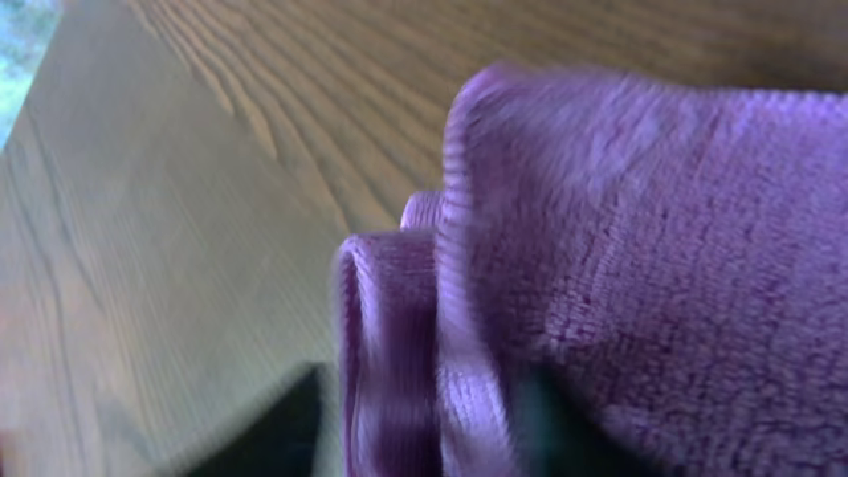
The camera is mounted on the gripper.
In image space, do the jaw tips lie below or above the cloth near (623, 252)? below
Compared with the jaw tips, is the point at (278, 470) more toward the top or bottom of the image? bottom
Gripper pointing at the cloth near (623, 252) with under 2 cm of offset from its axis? no
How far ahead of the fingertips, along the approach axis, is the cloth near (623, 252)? 2.4 cm
